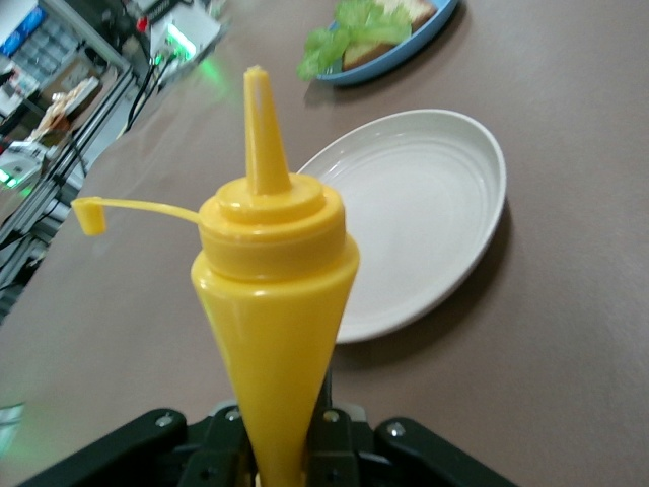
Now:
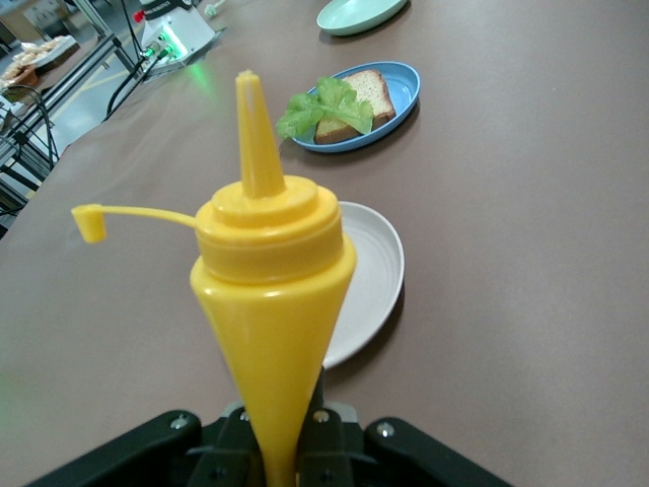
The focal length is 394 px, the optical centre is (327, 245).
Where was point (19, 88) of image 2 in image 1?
[53, 134]
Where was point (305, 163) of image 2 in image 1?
[336, 102]
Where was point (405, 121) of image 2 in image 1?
[450, 22]
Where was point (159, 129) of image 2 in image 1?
[176, 124]
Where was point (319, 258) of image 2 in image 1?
moved
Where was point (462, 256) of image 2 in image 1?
[584, 133]
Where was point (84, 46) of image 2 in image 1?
[106, 84]
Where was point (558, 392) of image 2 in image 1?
out of view
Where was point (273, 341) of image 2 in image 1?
moved
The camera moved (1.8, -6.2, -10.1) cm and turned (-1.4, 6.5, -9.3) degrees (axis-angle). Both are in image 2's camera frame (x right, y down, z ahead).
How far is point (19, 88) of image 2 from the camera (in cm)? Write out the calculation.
In image 1: (53, 134)
Lens distortion: small
Without the rotation = (53, 134) rotated by (1.4, -6.5, 9.3) degrees = (3, 62)
Shift in y = 62 - 88 = -26 px
Pixels from centre = 62 - 245 = -183 px
Depth = (focal length * move down - pixels from centre * move ahead) / shift = (394 * (-6.2) - (-183) * (-10.1)) / (-26) = (-2442.8 - 1848.3) / (-26) = -4291.1 / (-26) = 165.0 cm
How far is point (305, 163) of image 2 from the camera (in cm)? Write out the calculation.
In image 1: (336, 102)
Lens distortion: small
Without the rotation = (336, 102) rotated by (1.4, -6.5, 9.3) degrees = (315, 91)
Shift in y = 91 - 163 = -72 px
Pixels from centre = 91 - 245 = -154 px
Depth = (focal length * move down - pixels from centre * move ahead) / shift = (394 * (-6.2) - (-154) * (-10.1)) / (-72) = (-2442.8 - 1555.4) / (-72) = -3998.2 / (-72) = 55.5 cm
